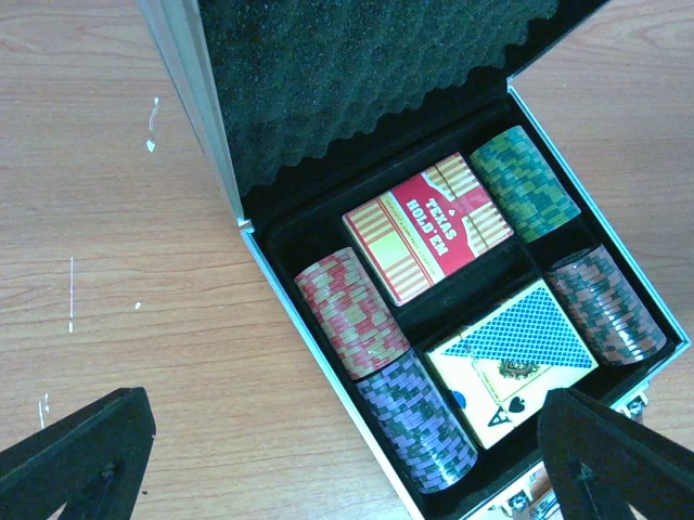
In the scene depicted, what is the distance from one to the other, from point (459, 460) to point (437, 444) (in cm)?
1.5

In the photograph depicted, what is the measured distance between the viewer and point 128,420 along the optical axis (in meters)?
0.085

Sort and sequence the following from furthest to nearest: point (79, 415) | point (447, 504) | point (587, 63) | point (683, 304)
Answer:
point (587, 63) > point (683, 304) > point (447, 504) > point (79, 415)

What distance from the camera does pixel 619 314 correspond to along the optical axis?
25.1cm

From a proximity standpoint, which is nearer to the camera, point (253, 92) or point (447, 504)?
point (253, 92)

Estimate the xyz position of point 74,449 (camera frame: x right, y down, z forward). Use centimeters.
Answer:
(-4.4, 3.1, 6.9)

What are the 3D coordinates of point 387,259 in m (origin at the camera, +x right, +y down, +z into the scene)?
(0.027, -0.002, 0.259)

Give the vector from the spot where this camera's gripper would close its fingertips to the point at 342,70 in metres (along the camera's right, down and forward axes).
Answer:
(-0.001, -0.102, 0.053)

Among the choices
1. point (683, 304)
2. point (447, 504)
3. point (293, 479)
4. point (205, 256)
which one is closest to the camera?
point (447, 504)

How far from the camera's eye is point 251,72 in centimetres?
11.3

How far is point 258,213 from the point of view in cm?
24.0

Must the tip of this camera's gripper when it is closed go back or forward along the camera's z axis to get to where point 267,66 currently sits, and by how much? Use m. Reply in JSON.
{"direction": "forward", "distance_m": 0.020}

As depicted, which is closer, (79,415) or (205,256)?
(79,415)

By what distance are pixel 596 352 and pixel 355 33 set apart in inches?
9.58

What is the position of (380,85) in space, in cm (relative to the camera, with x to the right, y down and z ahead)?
(1.6, -7.8, 18.6)

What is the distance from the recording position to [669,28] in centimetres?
35.4

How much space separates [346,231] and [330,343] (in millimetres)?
70

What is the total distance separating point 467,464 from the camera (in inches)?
8.88

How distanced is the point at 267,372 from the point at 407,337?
0.089 meters

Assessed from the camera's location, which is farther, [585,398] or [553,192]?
[553,192]

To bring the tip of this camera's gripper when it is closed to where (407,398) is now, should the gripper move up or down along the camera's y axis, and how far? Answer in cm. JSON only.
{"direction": "down", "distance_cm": 3.8}

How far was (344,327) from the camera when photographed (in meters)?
0.232

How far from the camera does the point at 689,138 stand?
335 millimetres

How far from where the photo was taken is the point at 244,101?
12.8cm

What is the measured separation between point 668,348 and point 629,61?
236 mm

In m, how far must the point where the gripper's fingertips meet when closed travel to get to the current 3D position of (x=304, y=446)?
0.181

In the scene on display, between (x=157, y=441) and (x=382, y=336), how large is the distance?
147 millimetres
